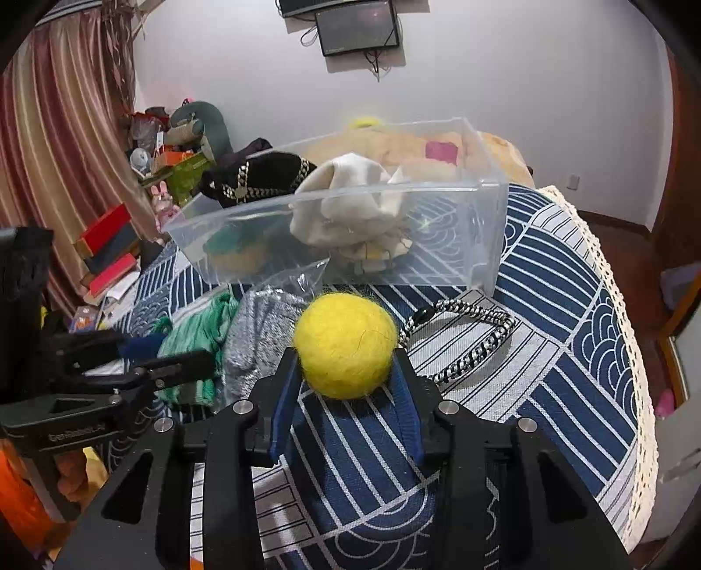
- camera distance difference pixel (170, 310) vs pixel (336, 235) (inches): 3.1
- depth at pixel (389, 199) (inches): 5.0
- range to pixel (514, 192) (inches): 8.3
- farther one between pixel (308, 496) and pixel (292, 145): pixel (292, 145)
